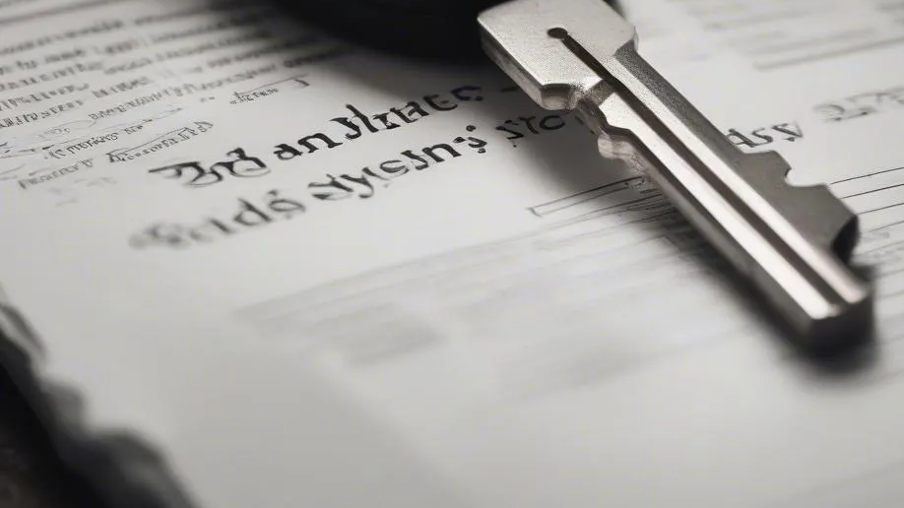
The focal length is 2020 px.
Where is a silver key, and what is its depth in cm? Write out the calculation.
Location: (687, 158)
Endpoints: (512, 1), (870, 322)
Span in pixels = √((870 - 512)² + (322 - 1)²) = 481 px
Physical span ≈ 4.2 cm
Depth = focal length · physical span / span in pixels = 2020 · 4.2 / 481 = 17.6 cm
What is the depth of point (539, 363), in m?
0.16
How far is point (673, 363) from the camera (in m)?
0.16
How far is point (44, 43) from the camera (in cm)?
20.5
